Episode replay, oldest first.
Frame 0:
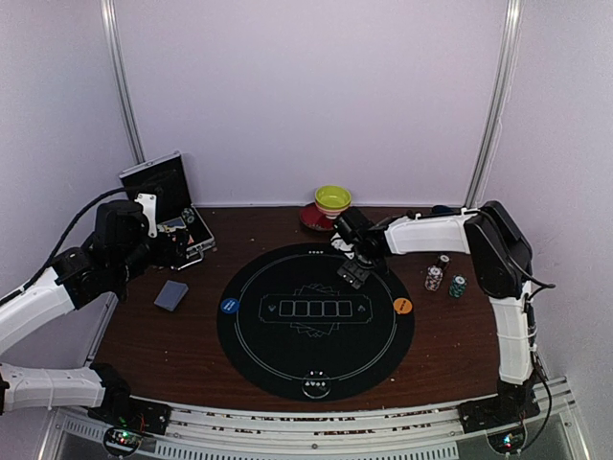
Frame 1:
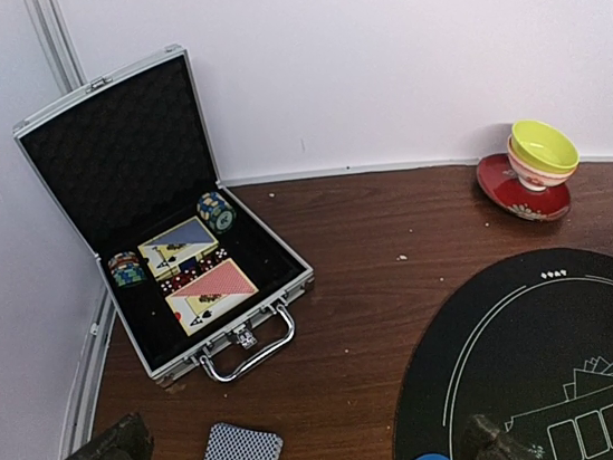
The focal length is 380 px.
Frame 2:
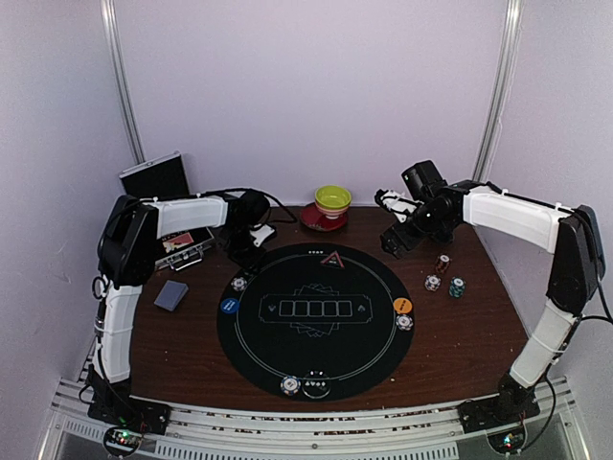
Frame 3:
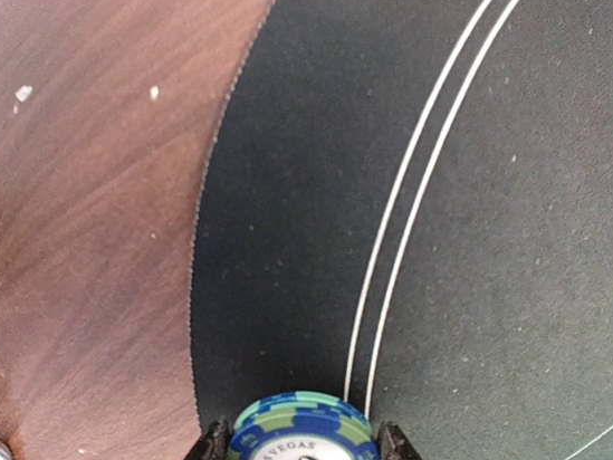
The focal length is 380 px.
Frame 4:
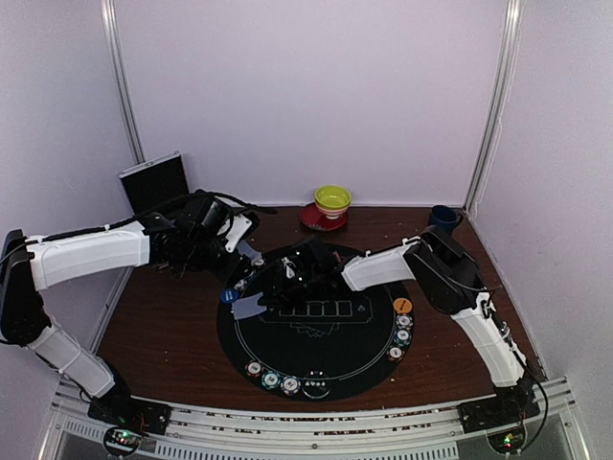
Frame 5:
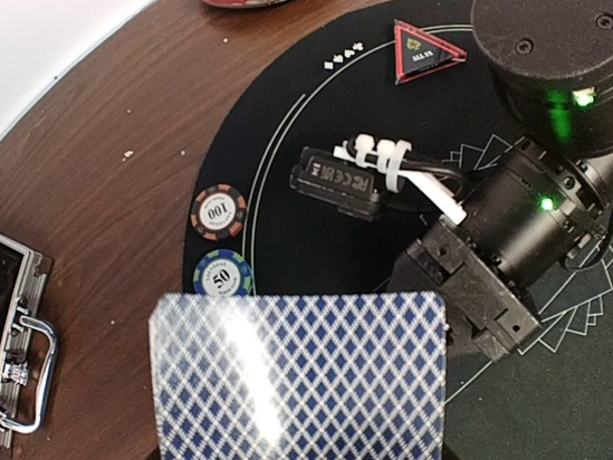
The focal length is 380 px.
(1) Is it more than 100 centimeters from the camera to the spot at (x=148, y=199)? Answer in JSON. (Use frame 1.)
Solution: {"answer": false}
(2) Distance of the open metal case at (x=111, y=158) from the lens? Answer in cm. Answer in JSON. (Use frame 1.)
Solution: {"answer_cm": 39.0}
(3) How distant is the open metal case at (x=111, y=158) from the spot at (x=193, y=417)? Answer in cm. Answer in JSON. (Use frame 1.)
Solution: {"answer_cm": 29.8}
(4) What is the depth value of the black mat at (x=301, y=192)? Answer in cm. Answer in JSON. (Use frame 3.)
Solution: {"answer_cm": 9.1}
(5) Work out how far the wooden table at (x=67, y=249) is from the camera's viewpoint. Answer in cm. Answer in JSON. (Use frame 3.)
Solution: {"answer_cm": 10.4}
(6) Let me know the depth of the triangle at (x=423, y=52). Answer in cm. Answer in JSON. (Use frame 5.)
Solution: {"answer_cm": 27.6}
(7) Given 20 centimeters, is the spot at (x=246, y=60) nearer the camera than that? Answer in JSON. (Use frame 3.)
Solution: {"answer": true}
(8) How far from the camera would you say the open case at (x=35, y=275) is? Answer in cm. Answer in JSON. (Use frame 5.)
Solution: {"answer_cm": 25.9}
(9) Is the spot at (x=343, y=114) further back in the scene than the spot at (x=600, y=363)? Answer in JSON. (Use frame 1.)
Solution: {"answer": true}
